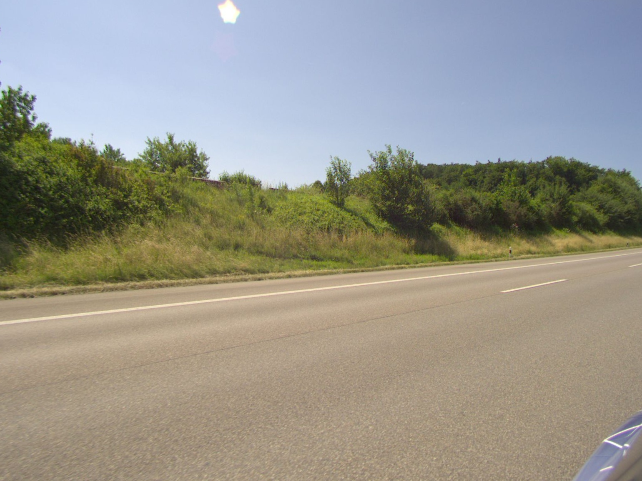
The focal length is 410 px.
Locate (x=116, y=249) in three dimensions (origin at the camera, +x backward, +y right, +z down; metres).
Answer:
(-15.46, -7.94, 0.33)

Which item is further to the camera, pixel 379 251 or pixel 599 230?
pixel 599 230

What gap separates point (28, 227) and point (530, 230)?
4950cm

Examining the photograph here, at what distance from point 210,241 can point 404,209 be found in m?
17.0

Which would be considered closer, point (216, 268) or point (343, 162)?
point (216, 268)

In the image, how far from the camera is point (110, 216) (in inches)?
659

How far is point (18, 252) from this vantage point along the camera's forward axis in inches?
519

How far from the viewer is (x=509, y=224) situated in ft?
159

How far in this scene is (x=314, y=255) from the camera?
2268 cm

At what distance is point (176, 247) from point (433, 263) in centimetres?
1433

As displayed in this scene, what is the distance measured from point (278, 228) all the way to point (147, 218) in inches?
284

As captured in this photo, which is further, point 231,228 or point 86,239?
point 231,228

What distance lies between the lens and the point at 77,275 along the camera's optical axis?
1279 centimetres

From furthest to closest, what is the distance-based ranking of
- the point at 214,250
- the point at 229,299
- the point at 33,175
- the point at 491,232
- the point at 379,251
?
the point at 491,232 > the point at 379,251 > the point at 214,250 > the point at 33,175 > the point at 229,299

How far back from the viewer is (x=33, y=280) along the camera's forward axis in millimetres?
11923

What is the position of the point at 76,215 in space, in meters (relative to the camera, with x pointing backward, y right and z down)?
(-15.52, -9.63, -0.97)

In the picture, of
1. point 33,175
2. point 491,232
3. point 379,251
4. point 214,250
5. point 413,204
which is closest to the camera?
point 33,175

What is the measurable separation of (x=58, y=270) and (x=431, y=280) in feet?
41.2

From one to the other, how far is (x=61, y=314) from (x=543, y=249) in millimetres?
45083

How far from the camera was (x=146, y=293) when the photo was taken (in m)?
10.8

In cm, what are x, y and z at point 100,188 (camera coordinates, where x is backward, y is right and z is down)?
(-1712, -954, -219)

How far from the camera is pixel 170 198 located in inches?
796

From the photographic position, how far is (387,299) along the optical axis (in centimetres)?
1031
